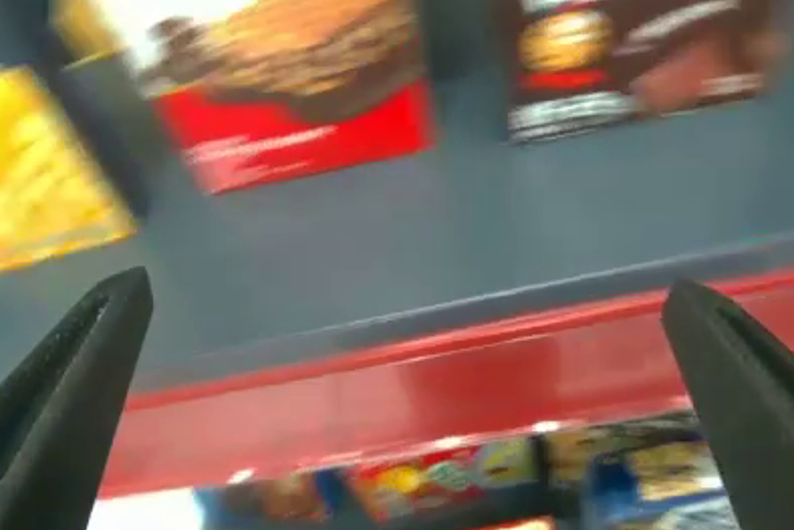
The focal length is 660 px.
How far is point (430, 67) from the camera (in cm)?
30.2
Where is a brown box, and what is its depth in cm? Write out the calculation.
Position in the image: (639, 41)
Edges: (504, 52), (784, 52)
Span in the image = 784 - 504 = 280 px
Actual span ~ 9.5 cm
Depth = focal length * actual span / span in the image = 660 * 9.5 / 280 = 22.4 cm
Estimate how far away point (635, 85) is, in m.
0.23
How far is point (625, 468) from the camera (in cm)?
44.5
